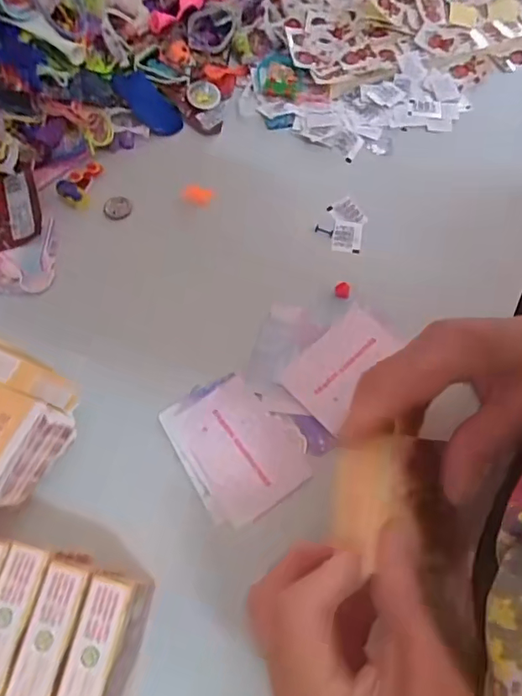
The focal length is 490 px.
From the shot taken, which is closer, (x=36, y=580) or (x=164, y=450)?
(x=36, y=580)

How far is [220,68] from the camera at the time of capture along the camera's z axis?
1.598ft

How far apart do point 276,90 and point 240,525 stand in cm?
39.8

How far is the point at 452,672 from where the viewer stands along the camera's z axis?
20.1 cm

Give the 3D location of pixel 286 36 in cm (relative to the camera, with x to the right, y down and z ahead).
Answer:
(2.6, -31.8, 50.2)

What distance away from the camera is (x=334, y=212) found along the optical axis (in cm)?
42.0

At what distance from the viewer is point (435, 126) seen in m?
0.464

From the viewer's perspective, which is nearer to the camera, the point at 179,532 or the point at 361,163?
the point at 179,532

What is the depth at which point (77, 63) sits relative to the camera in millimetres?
424

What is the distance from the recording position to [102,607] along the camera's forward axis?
0.775 feet

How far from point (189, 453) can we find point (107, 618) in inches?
4.58

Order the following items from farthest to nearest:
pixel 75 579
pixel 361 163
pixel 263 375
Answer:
pixel 361 163
pixel 263 375
pixel 75 579

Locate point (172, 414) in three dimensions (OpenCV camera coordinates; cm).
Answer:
(-6.2, 4.7, 34.5)

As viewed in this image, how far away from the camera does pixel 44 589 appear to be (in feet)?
0.792

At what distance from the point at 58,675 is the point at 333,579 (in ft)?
0.445

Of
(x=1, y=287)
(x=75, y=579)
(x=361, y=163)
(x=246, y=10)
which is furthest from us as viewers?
(x=246, y=10)

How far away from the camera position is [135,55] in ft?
1.539

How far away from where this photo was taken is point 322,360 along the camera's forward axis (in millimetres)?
357

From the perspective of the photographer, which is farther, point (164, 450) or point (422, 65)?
point (422, 65)

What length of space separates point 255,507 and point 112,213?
274mm

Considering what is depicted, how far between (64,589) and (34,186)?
33.4 centimetres

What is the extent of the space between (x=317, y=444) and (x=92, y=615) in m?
0.166

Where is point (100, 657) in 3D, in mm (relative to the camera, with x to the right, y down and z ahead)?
(-75, 144, 228)
